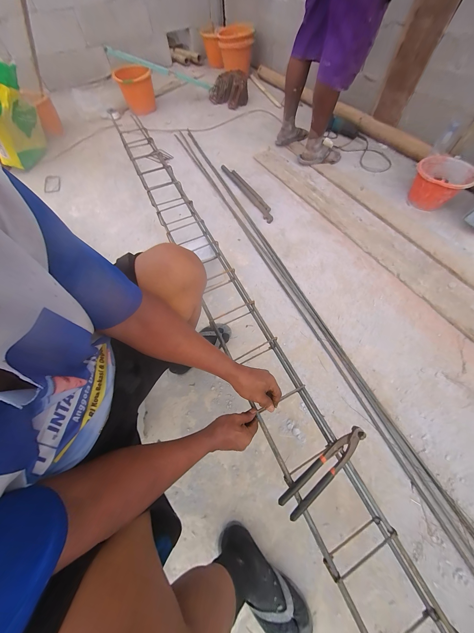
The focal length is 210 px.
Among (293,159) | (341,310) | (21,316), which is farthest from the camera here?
(293,159)

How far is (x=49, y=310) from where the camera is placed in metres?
0.214

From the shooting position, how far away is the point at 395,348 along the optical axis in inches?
29.12

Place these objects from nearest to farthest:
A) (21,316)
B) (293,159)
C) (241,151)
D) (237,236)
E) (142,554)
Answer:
1. (21,316)
2. (142,554)
3. (237,236)
4. (293,159)
5. (241,151)

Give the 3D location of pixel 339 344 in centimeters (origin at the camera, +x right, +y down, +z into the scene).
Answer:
(38.0, 10.3, 78.0)

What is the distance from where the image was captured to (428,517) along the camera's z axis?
56.9 cm

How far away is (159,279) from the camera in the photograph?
0.357 metres

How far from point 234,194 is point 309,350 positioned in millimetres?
1041

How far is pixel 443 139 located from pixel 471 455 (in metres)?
1.459

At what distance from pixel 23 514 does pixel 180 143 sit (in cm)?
216.2

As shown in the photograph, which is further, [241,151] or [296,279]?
[241,151]

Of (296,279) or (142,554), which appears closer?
(142,554)

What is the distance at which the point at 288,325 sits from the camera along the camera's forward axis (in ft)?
2.775

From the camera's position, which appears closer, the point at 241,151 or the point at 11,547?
the point at 11,547

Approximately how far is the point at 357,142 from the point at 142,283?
6.305 feet

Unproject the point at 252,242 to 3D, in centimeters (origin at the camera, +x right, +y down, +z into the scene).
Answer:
(7.8, -37.5, 107.3)

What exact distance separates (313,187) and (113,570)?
155.8 cm

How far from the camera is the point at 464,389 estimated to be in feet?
2.320

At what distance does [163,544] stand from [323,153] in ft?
5.903

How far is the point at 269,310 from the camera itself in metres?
0.902

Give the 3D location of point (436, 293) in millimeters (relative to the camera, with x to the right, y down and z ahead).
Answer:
(819, -93, 864)

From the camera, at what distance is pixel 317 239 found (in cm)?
106.6

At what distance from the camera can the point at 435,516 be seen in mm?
567
